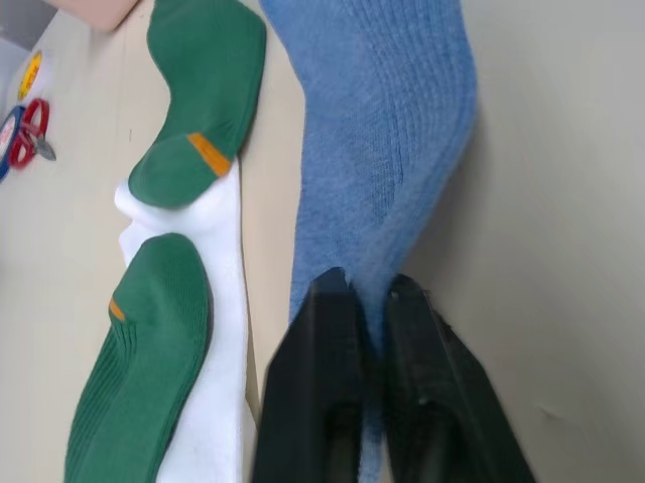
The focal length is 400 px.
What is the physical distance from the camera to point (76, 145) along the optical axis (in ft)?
1.197

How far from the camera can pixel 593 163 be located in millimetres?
89

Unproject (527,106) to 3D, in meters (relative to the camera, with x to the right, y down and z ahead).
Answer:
(0.053, -0.034, 0.101)

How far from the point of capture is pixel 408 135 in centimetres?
11.0

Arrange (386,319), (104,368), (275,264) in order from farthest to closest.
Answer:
(104,368) → (275,264) → (386,319)

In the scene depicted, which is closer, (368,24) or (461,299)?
(461,299)

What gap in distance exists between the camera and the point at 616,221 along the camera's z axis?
0.084m

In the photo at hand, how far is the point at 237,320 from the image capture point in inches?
6.03

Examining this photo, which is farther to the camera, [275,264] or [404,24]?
[275,264]

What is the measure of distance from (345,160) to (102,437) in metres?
0.147

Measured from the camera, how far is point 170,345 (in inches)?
6.23

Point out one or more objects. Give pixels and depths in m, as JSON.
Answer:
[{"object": "white socks", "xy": [221, 332], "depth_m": 0.155}]

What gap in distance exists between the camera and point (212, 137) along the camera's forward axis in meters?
0.180

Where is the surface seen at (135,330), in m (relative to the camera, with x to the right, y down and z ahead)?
(-0.084, 0.041, 0.178)

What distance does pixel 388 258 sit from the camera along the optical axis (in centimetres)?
9.2

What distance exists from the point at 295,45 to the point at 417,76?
7.7cm

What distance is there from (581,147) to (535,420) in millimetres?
63

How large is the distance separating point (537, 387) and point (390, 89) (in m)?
0.087
